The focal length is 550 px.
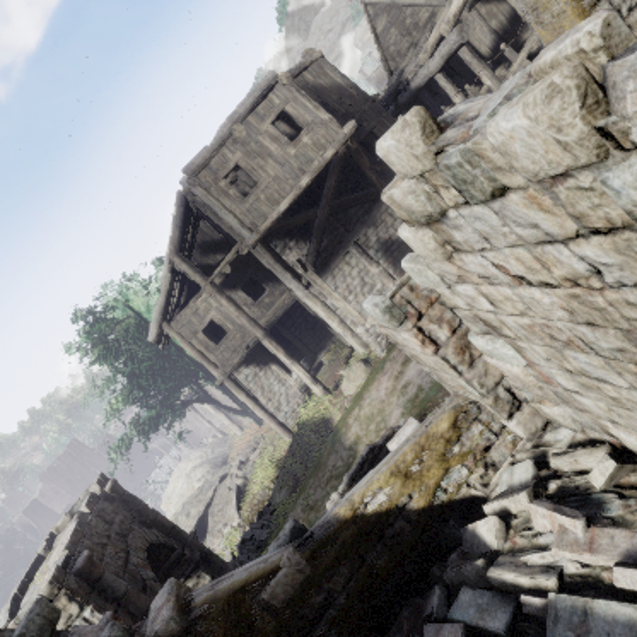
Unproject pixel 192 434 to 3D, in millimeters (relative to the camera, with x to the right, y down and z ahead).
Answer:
(-16651, 15184, 71765)

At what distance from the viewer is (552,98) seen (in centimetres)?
220

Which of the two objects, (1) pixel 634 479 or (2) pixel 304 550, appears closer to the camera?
(1) pixel 634 479

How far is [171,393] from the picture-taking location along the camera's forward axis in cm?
3256

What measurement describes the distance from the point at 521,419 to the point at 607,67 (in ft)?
17.4

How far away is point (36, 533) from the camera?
79677 millimetres

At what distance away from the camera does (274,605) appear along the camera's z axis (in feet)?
21.8

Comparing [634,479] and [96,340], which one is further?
[96,340]

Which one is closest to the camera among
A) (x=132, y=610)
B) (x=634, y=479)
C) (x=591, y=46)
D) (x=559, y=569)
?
(x=591, y=46)

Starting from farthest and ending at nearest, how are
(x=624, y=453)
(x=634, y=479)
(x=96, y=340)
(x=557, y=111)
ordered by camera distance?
(x=96, y=340)
(x=624, y=453)
(x=634, y=479)
(x=557, y=111)

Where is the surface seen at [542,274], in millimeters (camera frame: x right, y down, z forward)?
(1505, -303, 3689)

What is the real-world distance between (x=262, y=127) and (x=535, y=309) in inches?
593

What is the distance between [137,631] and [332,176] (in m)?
14.9

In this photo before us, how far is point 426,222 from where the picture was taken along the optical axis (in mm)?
4127

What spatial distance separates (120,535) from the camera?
47.5 ft

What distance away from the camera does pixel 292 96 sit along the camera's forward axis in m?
17.8

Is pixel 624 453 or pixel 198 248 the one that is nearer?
pixel 624 453

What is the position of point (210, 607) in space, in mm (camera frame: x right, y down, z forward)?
(-1295, 3455, 6557)

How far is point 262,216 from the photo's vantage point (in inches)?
705

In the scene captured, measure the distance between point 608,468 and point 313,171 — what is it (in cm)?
1433

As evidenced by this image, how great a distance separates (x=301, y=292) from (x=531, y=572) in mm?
15832

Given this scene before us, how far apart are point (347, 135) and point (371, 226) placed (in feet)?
12.6

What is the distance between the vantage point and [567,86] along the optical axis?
7.20 feet
